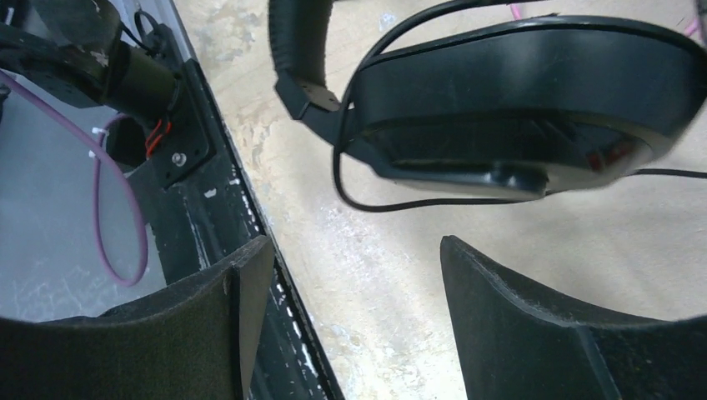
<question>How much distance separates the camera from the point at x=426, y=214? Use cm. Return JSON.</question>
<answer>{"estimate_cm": 26.2}</answer>
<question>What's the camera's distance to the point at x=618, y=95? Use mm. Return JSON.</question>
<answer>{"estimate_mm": 72}</answer>
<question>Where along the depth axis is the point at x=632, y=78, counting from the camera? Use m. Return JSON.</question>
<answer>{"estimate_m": 0.071}</answer>
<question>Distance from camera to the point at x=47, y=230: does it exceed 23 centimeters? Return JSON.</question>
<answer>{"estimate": true}</answer>
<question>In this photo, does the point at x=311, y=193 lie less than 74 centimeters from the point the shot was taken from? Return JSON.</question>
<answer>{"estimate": true}</answer>
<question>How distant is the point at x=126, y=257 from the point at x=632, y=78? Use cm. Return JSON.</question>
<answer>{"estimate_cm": 42.5}</answer>
